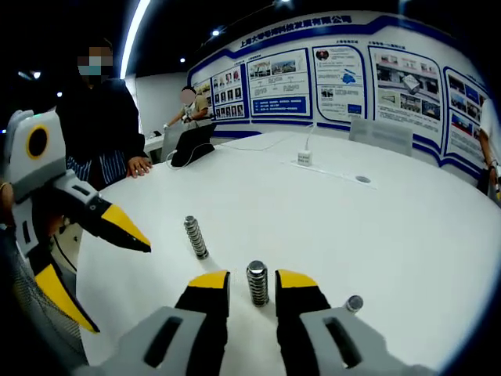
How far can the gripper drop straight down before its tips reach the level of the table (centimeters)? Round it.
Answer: 4
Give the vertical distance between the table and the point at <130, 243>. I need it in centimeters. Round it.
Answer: 8
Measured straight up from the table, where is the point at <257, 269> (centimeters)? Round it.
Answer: 6
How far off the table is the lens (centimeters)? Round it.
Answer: 15
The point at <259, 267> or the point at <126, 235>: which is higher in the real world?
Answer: point at <126, 235>
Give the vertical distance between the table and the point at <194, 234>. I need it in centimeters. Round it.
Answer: 4
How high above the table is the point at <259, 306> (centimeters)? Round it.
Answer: 0
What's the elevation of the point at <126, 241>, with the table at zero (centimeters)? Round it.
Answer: 8
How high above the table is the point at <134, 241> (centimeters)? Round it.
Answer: 8
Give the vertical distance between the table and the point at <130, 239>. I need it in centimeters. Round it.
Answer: 8
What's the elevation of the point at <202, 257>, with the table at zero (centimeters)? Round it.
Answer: 0
